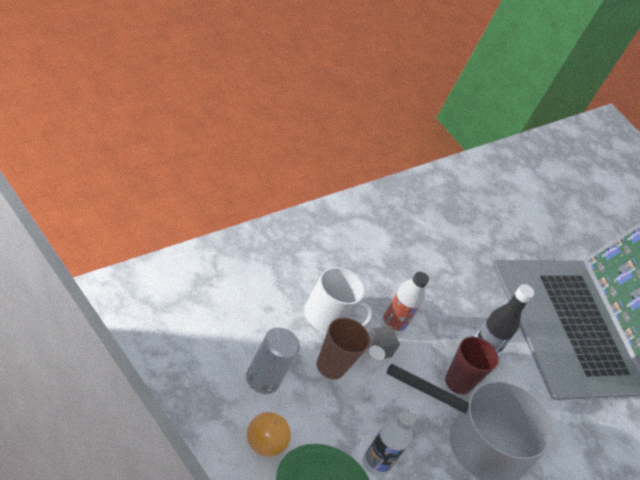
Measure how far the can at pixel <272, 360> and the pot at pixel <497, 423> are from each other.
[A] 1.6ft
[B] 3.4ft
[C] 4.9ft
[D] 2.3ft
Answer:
A
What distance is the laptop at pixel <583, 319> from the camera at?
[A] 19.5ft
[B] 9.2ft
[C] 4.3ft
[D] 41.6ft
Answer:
B
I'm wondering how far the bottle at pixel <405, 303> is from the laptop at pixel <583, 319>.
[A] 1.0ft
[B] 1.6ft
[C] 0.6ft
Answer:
B
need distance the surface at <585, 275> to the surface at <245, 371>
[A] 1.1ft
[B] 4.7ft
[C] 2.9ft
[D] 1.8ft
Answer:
C
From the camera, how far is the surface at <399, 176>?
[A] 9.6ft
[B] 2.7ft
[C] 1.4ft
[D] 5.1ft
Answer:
A
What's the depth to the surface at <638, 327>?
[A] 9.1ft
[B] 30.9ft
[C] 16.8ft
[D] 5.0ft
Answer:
A
